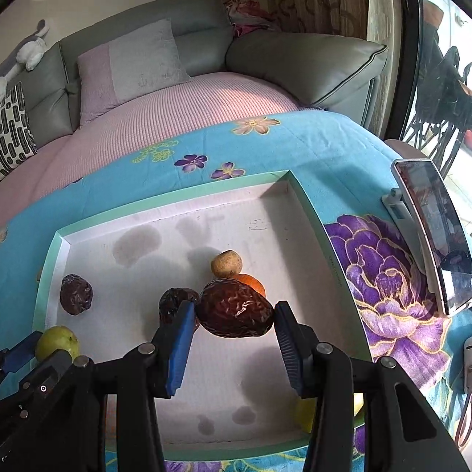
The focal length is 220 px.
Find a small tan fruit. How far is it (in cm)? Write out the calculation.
Location: (226, 264)
Endpoints: (211, 271), (241, 258)
Apparent size = sqrt((241 - 211)^2 + (271 - 258)^2) = 33 px
True size ≈ 2.6 cm
Distance from the camera = focal length * true size / apparent size = 220 * 2.6 / 33 = 17.3 cm
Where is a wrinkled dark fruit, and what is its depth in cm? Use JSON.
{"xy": [230, 308], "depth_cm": 10.5}
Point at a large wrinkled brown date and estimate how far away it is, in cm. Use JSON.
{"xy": [171, 298], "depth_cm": 15.2}
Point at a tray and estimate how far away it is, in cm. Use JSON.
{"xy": [232, 407], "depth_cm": 13.4}
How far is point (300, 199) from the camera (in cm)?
20.3
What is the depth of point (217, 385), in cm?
14.4
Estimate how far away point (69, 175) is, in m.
0.377
